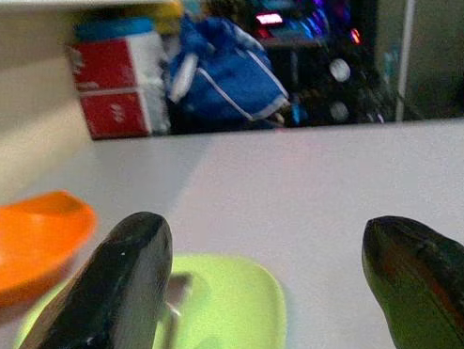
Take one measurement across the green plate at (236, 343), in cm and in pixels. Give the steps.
Physical size ≈ 8.5 cm
Endpoints: (175, 341), (284, 345)
Apparent size = √((284 − 175)² + (345 − 341)²) = 109 px
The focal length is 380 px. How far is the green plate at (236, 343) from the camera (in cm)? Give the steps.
Depth = focal length × physical size / apparent size = 380 × 8.5 / 109 = 29.6 cm
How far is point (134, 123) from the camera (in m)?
0.85
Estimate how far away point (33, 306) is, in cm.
35.7
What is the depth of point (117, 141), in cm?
81.4
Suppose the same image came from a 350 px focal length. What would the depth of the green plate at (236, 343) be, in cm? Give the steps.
Depth = focal length × physical size / apparent size = 350 × 8.5 / 109 = 27.3 cm
